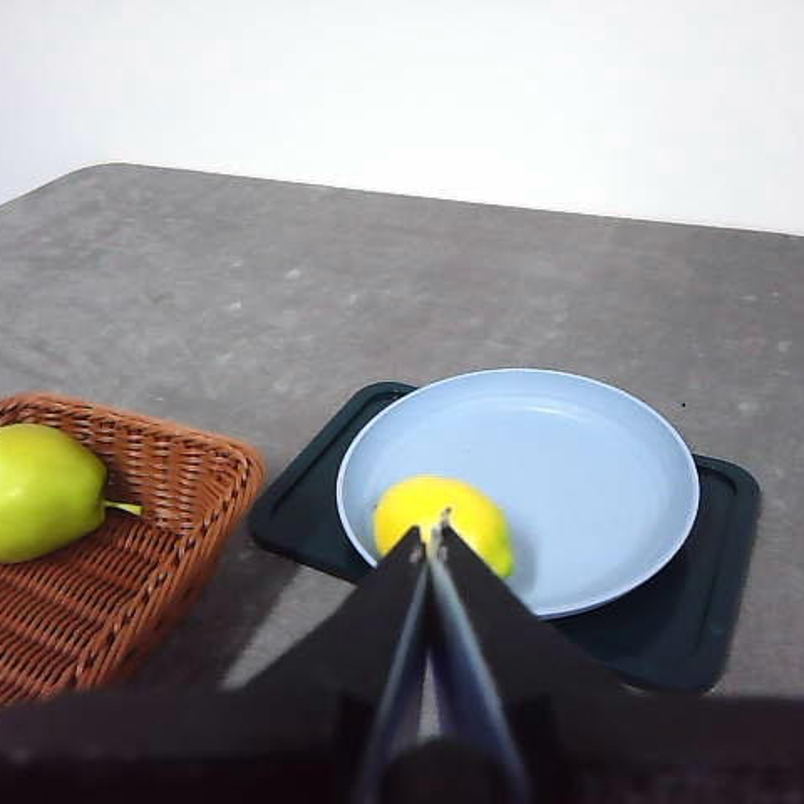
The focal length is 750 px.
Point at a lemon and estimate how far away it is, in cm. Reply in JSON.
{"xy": [468, 511], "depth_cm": 36.5}
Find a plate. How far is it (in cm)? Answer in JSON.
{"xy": [585, 461], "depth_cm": 45.5}
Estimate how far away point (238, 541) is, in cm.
44.4
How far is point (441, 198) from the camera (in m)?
0.833
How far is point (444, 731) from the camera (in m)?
0.112
